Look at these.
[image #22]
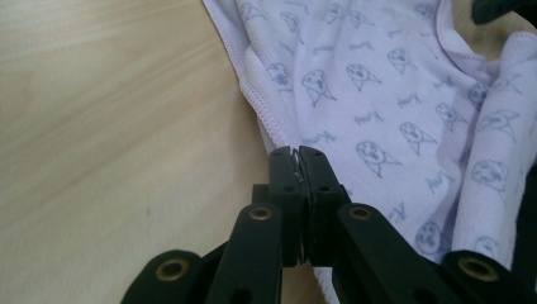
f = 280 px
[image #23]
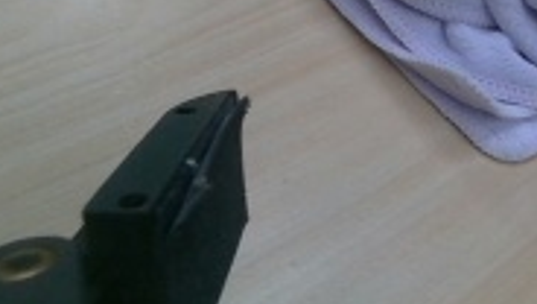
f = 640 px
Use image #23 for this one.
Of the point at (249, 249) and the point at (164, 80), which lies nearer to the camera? The point at (249, 249).
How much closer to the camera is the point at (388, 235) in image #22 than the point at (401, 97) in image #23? 14.8 cm.
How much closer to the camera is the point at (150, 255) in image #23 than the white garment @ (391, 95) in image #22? 13.7 cm.
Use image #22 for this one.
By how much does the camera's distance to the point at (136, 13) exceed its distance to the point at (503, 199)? Approx. 2.7 cm.
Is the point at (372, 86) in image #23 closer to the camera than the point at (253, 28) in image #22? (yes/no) No.
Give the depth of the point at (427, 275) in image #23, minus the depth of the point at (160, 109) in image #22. 2.3 cm.
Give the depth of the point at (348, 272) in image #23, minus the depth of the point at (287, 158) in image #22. 7.3 cm.
